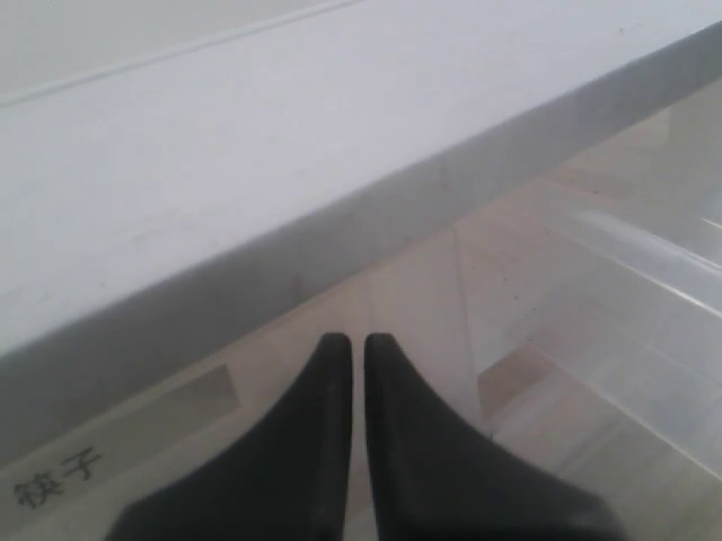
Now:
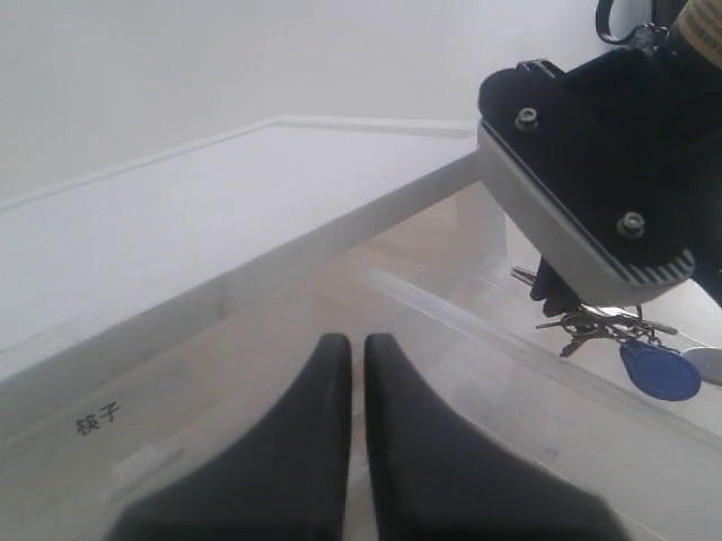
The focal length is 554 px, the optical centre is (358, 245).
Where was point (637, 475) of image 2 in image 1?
out of view
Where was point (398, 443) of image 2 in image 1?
on the gripper
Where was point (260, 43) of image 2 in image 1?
out of view
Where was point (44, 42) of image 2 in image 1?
out of view
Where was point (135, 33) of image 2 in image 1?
out of view
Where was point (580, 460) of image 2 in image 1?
out of view
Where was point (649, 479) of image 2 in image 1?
out of view
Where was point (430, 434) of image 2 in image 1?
on the gripper
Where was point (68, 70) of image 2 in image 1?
out of view
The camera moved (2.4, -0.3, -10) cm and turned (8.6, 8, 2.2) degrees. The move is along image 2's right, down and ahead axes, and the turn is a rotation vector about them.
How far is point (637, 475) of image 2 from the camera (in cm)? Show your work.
Match in image 1: out of view, so can't triangulate
Depth ≈ 36.2 cm
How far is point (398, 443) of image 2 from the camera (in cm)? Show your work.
Match in image 1: it moves with the camera, so can't triangulate
Depth ≈ 7.3 cm
